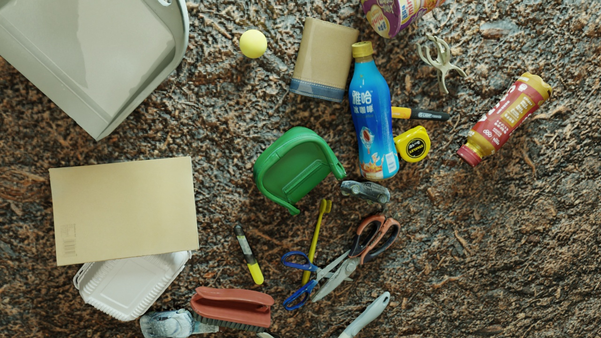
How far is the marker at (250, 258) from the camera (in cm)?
76.9
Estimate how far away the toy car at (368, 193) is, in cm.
74.7
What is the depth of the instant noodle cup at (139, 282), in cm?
71.9
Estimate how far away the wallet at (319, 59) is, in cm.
65.9
